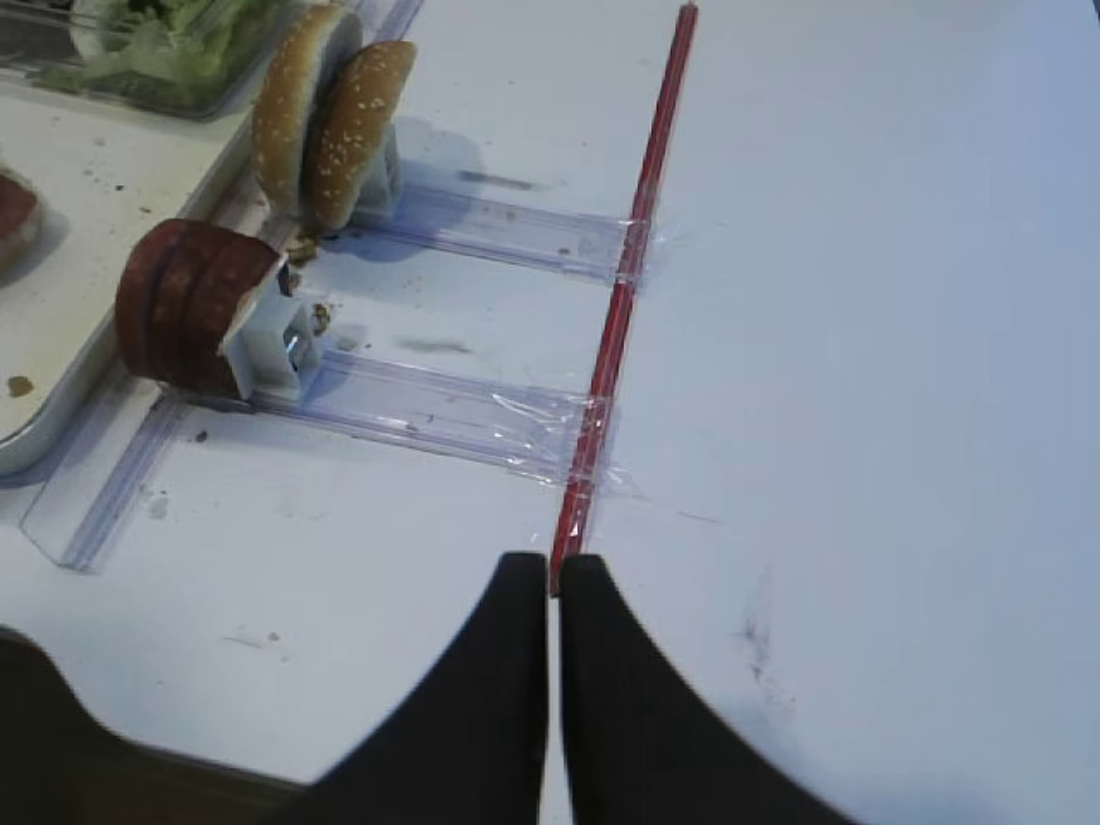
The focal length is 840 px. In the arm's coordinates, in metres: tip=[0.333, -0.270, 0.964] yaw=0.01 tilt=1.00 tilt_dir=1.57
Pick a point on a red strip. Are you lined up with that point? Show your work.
Red strip: at (609, 361)
Spot straight below the gripper: (540, 815)
Offset right in the picture ≈ 0.027 m
Offset up in the picture ≈ 0.175 m
Picture right, in the arm's axes = (cos(yaw), sin(yaw)) = (cos(0.01), sin(0.01)) = (1.000, 0.010)
Picture up, in the arm's axes = (-sin(yaw), cos(yaw)) = (-0.010, 1.000)
Move = offset right * picture right + offset up * picture up = 0.027 * (1.000, 0.010) + 0.175 * (-0.010, 1.000) = (0.025, 0.175) m
Target = tip + move = (0.333, -0.270) + (0.025, 0.175) = (0.358, -0.095) m
Distance to move = sqrt(0.025^2 + 0.175^2) = 0.177 m
Lined up (within 0.02 m)? 0.177 >= 0.02, so no
